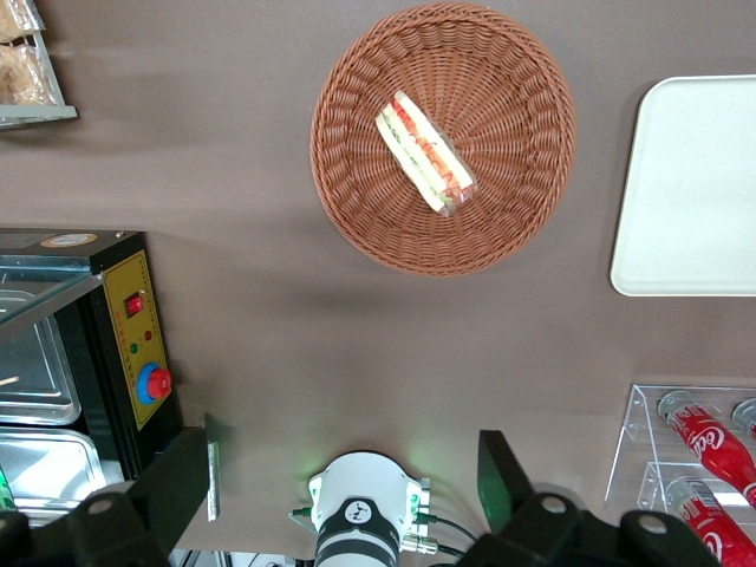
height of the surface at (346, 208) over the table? about 1.6 inches
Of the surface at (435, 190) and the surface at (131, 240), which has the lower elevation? the surface at (131, 240)
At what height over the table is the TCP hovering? about 18.1 inches
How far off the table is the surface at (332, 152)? about 1.5 inches
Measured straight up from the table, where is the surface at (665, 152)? about 0.0 inches
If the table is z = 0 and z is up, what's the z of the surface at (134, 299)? about 2.4 inches
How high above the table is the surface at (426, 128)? about 3.1 inches
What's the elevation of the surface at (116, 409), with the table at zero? about 5.2 inches
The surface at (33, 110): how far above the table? about 2.2 inches
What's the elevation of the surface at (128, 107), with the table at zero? about 0.0 inches
